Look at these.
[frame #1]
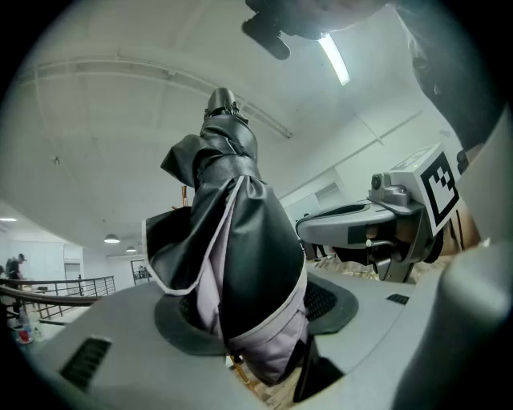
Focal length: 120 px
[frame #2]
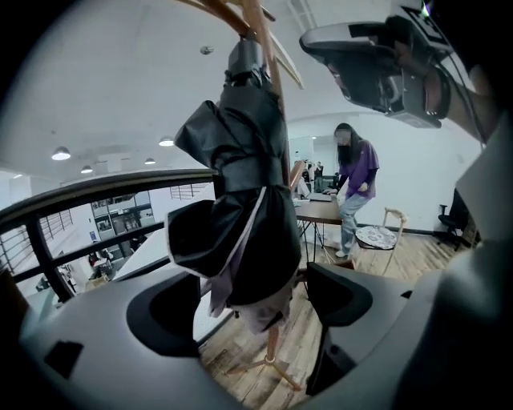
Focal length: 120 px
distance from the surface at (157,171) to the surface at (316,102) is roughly 2.94 meters
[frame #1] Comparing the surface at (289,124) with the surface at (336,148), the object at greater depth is the surface at (289,124).
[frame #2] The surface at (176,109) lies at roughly 2.67 meters from the camera.
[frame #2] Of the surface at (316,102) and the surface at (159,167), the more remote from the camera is the surface at (159,167).
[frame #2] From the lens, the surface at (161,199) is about 6.08 meters away.
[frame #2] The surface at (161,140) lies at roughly 2.95 meters from the camera.
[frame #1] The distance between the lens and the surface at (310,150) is 2.55 meters.
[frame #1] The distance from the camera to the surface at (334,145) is 2.18 meters.
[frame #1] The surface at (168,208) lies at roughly 4.09 meters from the camera.
